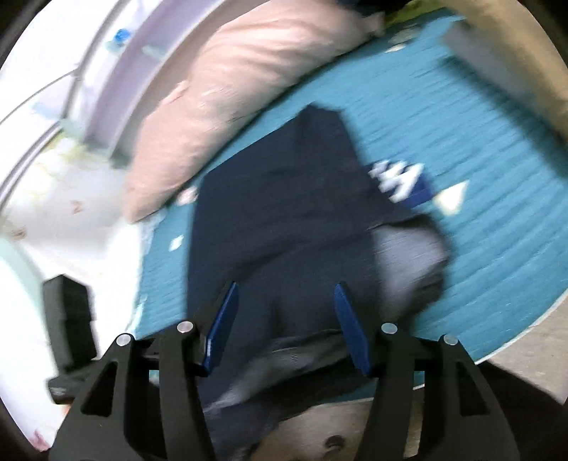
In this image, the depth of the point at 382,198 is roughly 19.0cm.
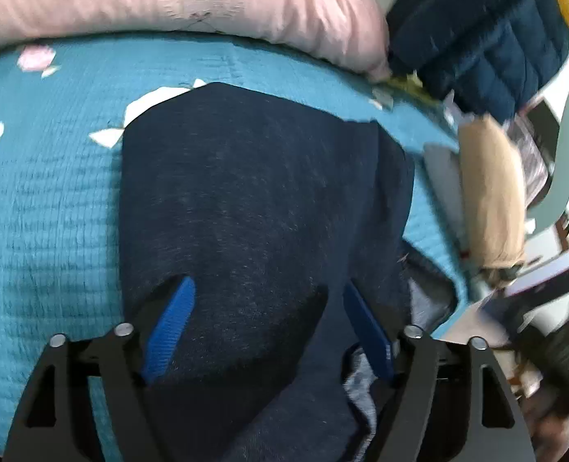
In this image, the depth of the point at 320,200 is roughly 17.3cm.
